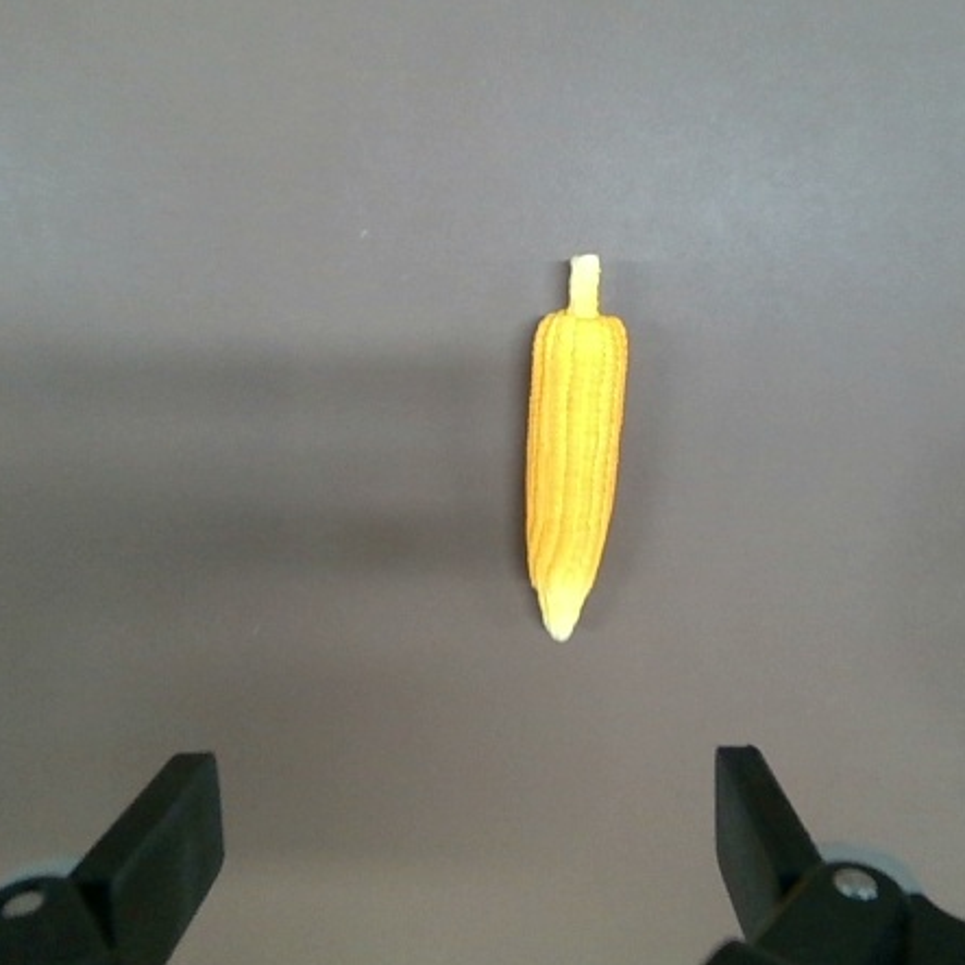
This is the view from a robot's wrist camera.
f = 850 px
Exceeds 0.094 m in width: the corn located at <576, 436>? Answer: No
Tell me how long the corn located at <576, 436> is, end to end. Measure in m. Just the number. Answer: 0.205
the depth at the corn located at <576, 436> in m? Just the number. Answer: 0.417
